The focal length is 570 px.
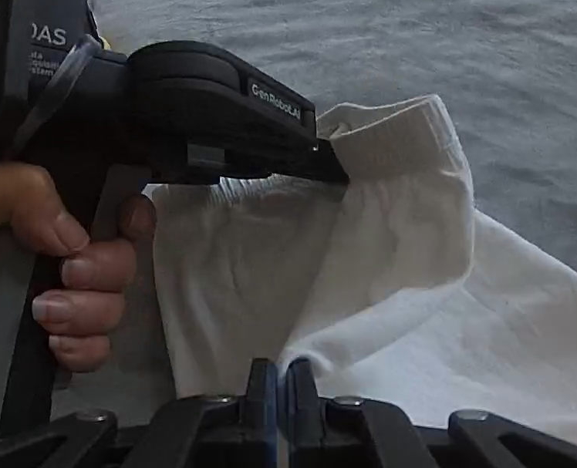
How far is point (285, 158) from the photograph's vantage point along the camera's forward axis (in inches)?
9.54

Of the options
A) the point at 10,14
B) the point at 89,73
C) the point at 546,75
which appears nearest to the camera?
the point at 10,14

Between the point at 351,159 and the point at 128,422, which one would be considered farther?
the point at 351,159

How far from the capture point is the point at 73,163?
19.3cm

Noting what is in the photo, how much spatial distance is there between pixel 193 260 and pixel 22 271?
110mm

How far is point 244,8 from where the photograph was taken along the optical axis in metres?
0.477

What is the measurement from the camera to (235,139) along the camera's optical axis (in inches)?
8.58

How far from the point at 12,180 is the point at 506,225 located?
0.209 m

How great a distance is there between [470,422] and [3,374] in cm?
14.6

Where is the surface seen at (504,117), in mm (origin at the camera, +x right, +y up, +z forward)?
(122, 66, 305)

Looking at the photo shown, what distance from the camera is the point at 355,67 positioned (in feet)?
1.203

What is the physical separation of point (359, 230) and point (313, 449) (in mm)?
166

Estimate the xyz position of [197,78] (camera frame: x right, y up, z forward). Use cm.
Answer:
(-2.9, 5.0, 17.9)

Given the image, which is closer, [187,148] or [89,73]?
[89,73]

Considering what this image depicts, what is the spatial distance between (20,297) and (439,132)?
0.178m

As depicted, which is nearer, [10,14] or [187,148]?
[10,14]

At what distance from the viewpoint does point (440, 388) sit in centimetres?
17.4

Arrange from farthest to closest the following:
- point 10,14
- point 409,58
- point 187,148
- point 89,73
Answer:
point 409,58 > point 187,148 > point 89,73 > point 10,14

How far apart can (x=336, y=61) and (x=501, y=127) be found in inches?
5.06

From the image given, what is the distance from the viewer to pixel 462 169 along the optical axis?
236 mm

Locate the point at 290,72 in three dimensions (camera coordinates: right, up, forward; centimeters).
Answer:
(0.1, 11.0, 38.1)

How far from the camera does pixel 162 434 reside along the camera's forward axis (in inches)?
3.28

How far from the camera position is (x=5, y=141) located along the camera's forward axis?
170 mm
